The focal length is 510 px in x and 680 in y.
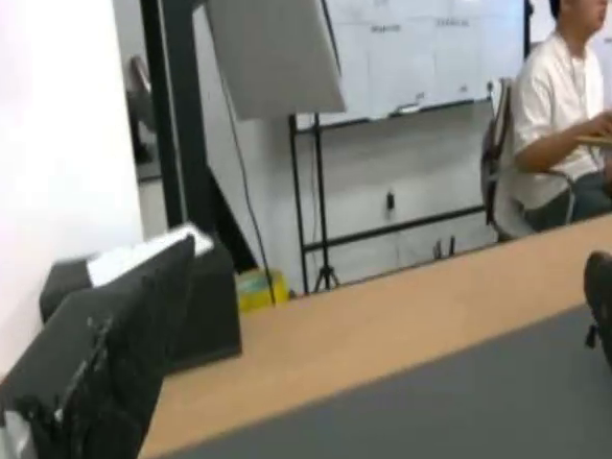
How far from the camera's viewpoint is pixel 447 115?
3270 millimetres

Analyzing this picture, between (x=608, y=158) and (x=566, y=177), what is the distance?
0.613 feet

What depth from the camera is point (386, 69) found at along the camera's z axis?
115.35 inches

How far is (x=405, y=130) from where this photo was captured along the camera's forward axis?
125.44 inches

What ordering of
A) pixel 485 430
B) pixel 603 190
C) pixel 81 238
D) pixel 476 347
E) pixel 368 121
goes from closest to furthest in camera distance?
pixel 485 430
pixel 476 347
pixel 81 238
pixel 603 190
pixel 368 121

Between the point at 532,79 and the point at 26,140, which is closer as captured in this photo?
the point at 26,140

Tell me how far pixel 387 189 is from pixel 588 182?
4.678 ft

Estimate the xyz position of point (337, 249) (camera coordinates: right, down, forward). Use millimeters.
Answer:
(208, 97, 3141)

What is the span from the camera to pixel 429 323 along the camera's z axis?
2.082ft

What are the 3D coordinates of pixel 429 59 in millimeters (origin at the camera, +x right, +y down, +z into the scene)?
(747, -758, 3020)

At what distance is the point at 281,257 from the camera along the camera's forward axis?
3.08 m

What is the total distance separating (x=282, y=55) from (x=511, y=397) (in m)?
1.46

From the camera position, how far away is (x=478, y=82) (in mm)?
3147

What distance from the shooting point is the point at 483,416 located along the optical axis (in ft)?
1.48

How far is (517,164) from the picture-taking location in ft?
6.50

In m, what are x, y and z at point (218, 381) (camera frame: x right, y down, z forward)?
(-0.096, 0.129, 0.573)

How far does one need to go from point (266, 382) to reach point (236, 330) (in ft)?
0.26

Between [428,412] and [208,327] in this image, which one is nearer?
[428,412]

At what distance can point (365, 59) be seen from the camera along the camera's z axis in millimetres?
2882

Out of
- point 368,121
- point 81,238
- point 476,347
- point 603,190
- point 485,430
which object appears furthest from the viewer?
point 368,121

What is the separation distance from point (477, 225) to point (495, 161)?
49.15 inches

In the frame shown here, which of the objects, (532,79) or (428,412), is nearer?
(428,412)

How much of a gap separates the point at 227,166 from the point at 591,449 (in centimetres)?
261.1
